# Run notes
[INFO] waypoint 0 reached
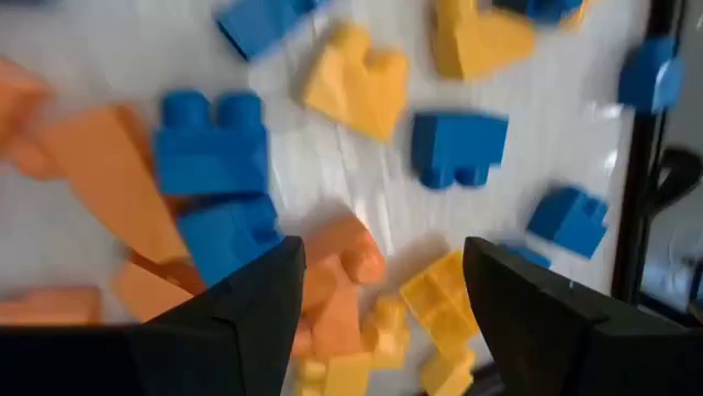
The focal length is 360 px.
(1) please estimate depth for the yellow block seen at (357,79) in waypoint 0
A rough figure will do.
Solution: 9 in
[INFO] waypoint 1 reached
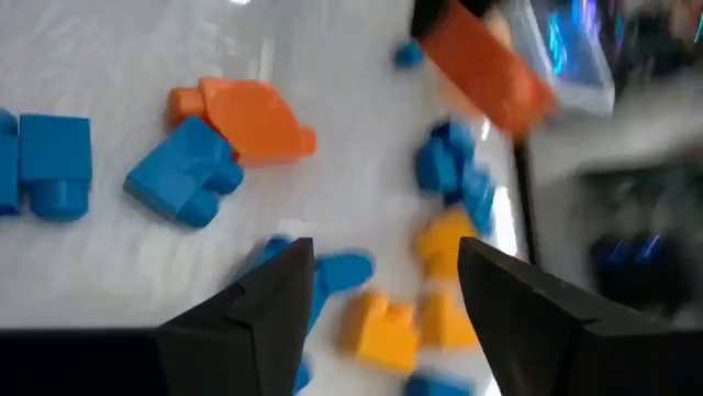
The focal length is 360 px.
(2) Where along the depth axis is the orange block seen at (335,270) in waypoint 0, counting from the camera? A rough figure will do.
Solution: 10 in
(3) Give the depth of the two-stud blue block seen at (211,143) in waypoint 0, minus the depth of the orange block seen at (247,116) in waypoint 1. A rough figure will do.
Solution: -3 in
